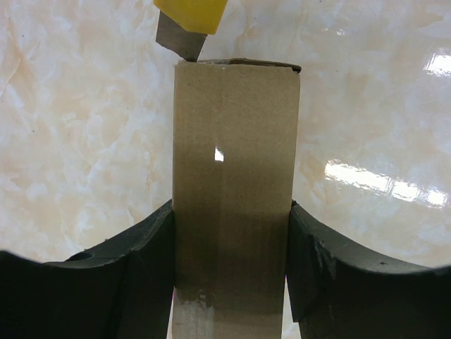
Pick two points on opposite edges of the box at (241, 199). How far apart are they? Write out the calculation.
True span ≈ 5.0 cm
Endpoints: (172, 198), (291, 200)
Span in pixels = √((291 − 172)² + (200 − 198)²) = 119 px
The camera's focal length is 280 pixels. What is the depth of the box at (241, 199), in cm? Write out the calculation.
Depth = focal length × true span / span in pixels = 280 × 5.0 / 119 = 11.8 cm
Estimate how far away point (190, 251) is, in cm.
12.1
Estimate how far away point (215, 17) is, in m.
0.09
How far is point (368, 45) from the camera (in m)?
0.18
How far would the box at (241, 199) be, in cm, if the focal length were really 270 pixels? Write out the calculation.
Depth = focal length × true span / span in pixels = 270 × 5.0 / 119 = 11.3 cm
